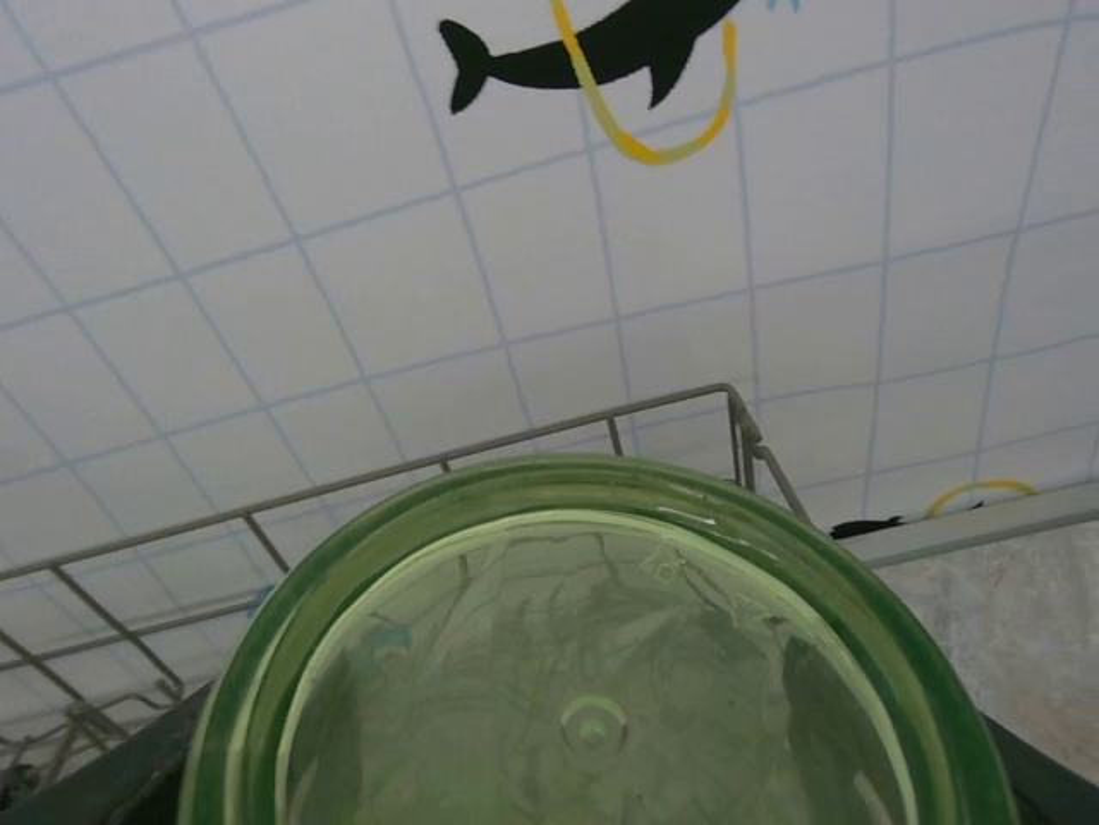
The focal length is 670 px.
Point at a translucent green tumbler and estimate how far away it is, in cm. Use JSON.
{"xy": [584, 688], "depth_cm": 8.5}
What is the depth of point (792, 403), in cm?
40.1
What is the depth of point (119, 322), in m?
0.340
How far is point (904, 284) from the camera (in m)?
0.360
